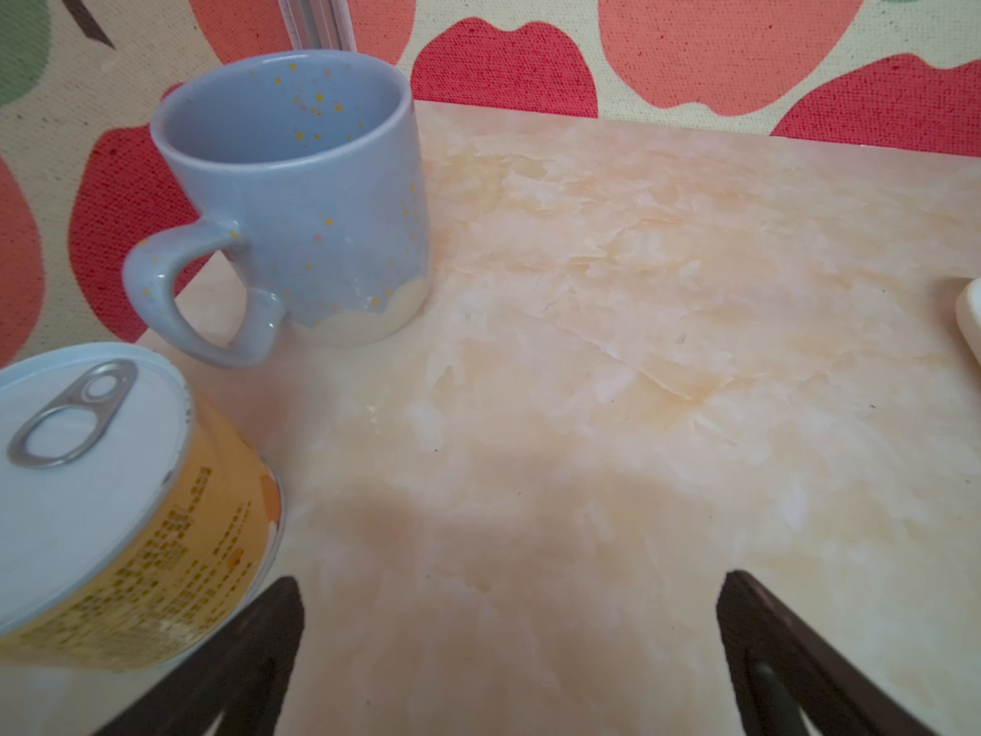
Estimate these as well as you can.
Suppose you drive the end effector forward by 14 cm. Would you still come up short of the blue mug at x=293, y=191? no
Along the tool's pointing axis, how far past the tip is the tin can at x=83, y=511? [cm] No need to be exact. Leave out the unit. 1
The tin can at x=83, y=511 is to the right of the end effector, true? no
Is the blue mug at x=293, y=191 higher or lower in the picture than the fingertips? higher
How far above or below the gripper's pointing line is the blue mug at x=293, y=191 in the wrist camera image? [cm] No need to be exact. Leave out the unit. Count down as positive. -7
